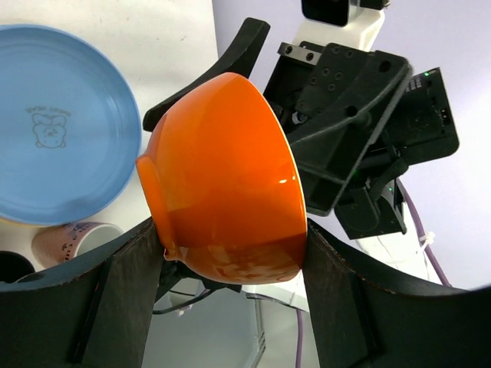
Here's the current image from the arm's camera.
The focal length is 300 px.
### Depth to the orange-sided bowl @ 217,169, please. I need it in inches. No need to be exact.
5

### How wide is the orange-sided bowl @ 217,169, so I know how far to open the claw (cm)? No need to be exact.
6

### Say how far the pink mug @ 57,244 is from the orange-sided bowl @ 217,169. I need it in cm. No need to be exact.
26

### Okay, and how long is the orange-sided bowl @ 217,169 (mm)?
92

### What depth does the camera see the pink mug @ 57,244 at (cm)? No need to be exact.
30

